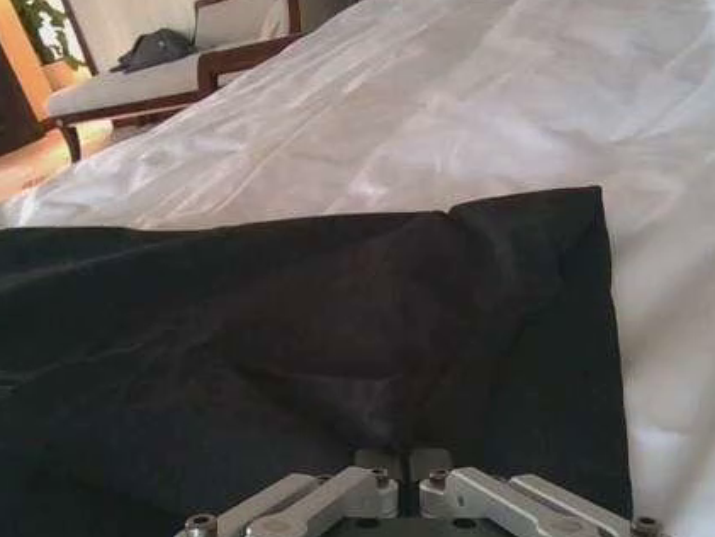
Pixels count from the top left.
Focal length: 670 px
Checking the point at (576, 340) against the point at (97, 180), the one with less depth is the point at (576, 340).
Checking the point at (338, 29) against the point at (702, 45), the one with less depth is the point at (702, 45).
Looking through the camera, the point at (216, 203) is about 23.0 in away.
In camera coordinates, the point at (449, 136) has a depth of 23.3 in.
The distance between the lens and the point at (301, 157) is 24.6 in.
The direct distance between the point at (301, 157) and the point at (702, 45) works out to 15.4 in.
